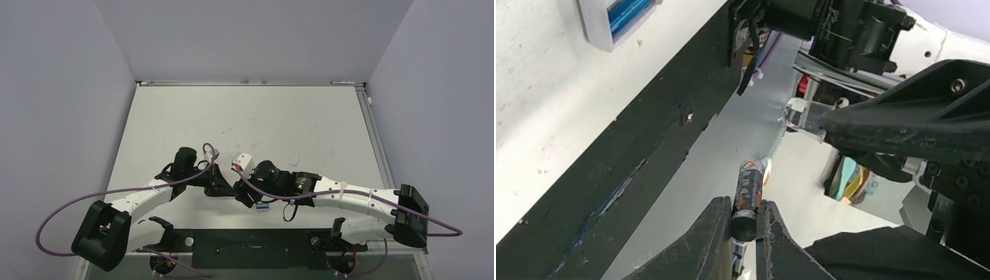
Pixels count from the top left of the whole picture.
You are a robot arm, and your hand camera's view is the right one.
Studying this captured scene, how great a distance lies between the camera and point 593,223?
31.0cm

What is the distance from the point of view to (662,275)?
0.082 metres

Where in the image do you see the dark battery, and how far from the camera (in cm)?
(748, 194), 14.7 cm

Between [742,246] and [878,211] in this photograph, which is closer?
[742,246]

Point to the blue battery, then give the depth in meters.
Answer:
(630,6), 0.243 meters

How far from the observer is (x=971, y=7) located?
0.709 m

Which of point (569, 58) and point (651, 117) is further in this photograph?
point (651, 117)

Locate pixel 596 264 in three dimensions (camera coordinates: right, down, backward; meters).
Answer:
(-0.111, 0.095, -0.337)

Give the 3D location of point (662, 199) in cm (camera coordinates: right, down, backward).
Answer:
(-7.7, 5.8, -43.2)

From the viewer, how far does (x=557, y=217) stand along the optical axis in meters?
0.267

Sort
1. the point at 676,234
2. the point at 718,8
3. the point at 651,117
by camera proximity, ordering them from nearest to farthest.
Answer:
the point at 651,117 → the point at 718,8 → the point at 676,234

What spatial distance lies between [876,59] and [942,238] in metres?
0.284

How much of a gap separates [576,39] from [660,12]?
0.275 ft

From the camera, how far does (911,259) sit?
173 millimetres

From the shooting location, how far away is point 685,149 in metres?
0.435

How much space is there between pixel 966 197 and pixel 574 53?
0.201 meters

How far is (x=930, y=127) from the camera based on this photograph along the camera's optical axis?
0.469ft

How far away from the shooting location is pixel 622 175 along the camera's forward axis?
0.329 metres

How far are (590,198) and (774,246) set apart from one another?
0.228 metres
